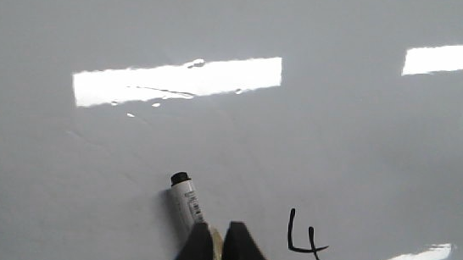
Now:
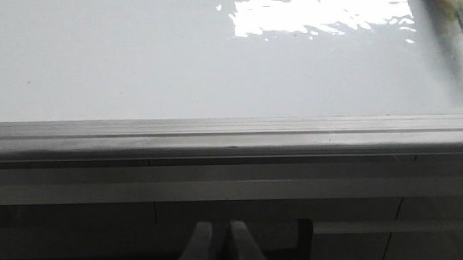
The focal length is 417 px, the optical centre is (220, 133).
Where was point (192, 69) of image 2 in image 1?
out of view
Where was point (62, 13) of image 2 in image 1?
out of view
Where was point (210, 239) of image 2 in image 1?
on the gripper
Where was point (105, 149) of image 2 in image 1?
out of view
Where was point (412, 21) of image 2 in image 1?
out of view
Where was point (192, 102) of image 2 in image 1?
out of view
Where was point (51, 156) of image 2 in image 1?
out of view
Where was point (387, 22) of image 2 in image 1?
out of view
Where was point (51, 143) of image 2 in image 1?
out of view
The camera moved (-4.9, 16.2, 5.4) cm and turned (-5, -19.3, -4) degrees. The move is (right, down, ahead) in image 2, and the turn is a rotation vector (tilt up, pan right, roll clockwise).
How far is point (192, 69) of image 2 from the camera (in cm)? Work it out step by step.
In image 1: out of view, so can't triangulate
Depth ≈ 24.9 cm
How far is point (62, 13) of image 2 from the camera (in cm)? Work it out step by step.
In image 1: out of view, so can't triangulate
Depth ≈ 25.4 cm
